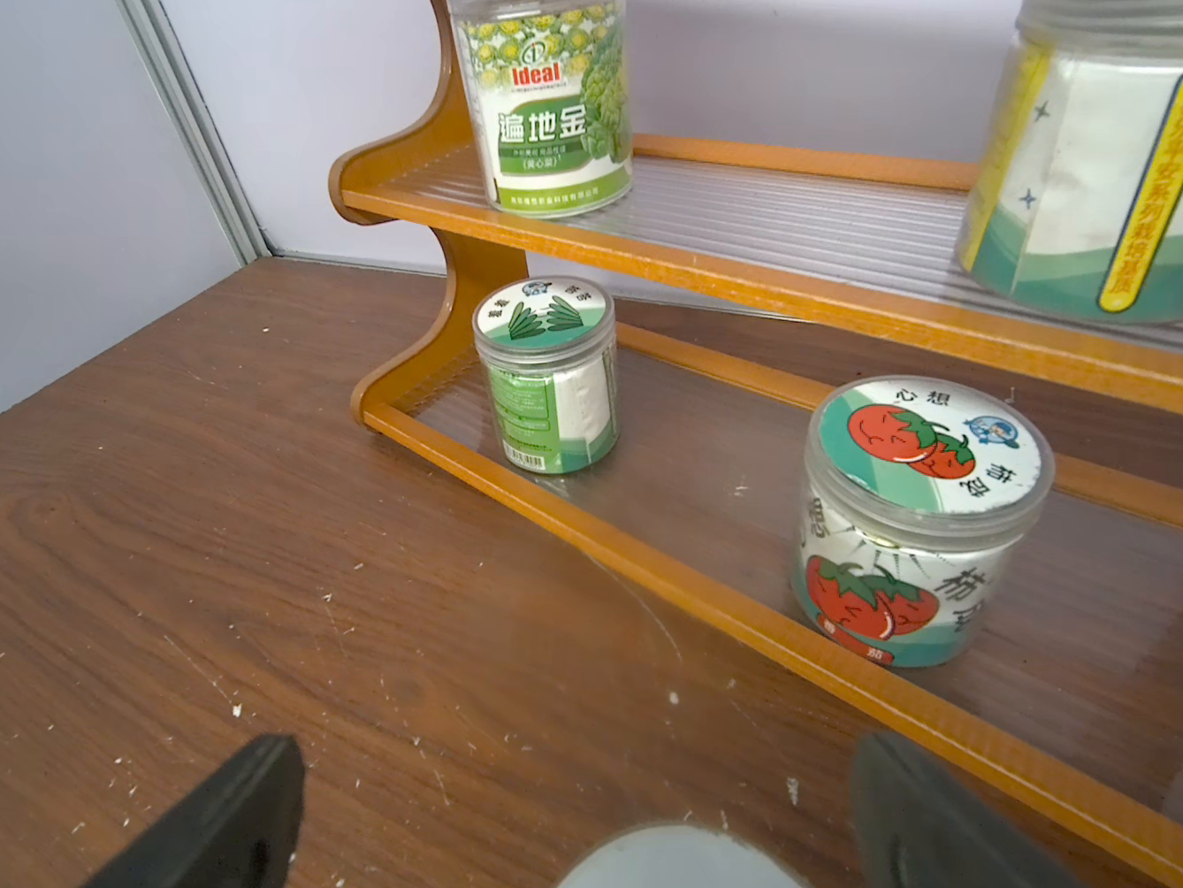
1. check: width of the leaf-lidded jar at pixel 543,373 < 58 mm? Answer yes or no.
No.
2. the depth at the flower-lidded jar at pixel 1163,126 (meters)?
0.158
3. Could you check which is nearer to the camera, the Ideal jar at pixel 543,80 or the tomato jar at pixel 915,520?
tomato jar
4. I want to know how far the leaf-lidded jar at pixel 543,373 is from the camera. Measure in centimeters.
32.5
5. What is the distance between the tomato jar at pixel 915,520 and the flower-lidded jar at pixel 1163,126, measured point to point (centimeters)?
12.3
